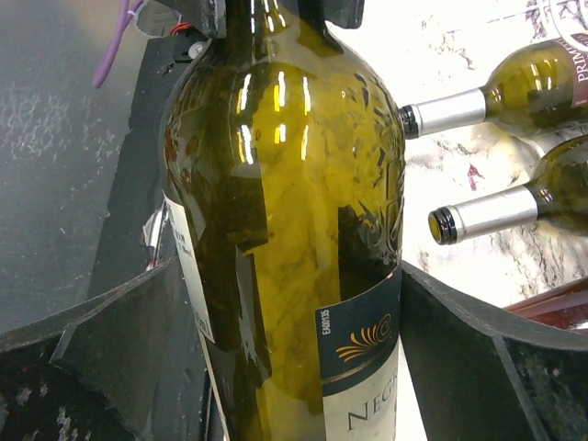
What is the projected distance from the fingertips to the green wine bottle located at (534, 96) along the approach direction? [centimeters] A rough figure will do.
17 cm.
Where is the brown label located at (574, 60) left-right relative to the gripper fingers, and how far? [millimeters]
Right by 213 mm.
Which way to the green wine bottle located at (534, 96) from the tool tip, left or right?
Right.
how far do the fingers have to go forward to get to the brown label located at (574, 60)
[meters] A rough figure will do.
0.18 m.
